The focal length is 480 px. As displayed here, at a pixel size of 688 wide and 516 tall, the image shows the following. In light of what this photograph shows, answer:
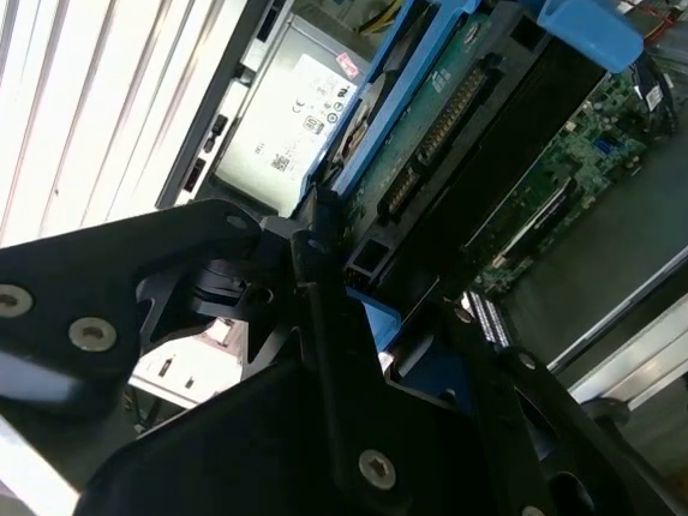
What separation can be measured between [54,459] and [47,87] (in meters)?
0.506

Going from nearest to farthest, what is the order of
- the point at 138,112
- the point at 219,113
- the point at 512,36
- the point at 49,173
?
the point at 512,36
the point at 219,113
the point at 138,112
the point at 49,173

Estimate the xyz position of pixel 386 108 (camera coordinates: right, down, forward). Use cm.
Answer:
(1.3, -4.5, 14.4)

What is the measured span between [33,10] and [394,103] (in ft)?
1.466

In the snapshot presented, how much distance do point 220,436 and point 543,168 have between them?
0.438 m

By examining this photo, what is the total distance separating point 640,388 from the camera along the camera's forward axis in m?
0.638

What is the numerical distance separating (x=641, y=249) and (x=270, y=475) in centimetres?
40.5

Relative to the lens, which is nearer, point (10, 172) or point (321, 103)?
point (321, 103)

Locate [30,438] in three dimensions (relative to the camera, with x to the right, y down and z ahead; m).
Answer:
(-0.042, 0.024, 0.062)

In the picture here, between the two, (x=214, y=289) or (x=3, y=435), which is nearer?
(x=3, y=435)

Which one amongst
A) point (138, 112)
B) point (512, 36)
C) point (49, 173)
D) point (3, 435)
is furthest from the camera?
point (49, 173)

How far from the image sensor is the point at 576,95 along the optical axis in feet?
0.351

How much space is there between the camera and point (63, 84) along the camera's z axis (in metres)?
0.453

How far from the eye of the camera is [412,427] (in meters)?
0.084

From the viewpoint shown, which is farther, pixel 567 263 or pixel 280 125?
pixel 567 263

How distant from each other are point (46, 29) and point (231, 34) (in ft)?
0.905

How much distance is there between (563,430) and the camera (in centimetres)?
10.5

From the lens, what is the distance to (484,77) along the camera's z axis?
10.9 cm

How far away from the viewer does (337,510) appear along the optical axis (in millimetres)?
63

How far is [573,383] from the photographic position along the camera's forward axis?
0.397m

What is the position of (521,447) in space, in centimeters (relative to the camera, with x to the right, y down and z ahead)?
(3.2, 3.4, 8.6)

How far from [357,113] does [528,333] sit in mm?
351

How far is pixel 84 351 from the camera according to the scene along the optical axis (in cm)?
6.7
